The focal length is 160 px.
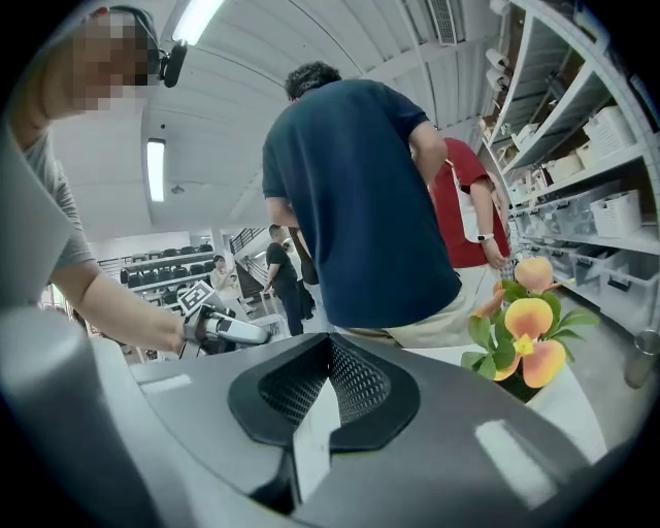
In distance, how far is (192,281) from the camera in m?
2.447

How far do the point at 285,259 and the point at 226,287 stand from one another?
4.867 feet

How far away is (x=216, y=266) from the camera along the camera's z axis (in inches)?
93.20

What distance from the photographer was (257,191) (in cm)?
289.6

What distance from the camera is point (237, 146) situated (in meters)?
1.761

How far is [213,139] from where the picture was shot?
1455 millimetres

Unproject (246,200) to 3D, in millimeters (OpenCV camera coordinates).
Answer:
(-1835, -1308, 3070)

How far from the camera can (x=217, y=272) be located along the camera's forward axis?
233.0 cm

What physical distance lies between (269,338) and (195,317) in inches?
5.05

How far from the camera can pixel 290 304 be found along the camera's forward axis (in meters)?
1.770

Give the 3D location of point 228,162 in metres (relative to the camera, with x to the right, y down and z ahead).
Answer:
(-1.612, -1.544, 1.967)

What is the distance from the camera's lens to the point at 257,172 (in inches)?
97.82

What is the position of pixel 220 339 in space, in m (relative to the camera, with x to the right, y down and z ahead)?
(-0.175, 0.127, 0.202)

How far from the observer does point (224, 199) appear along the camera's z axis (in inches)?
113.22

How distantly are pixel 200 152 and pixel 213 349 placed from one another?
8.715 feet
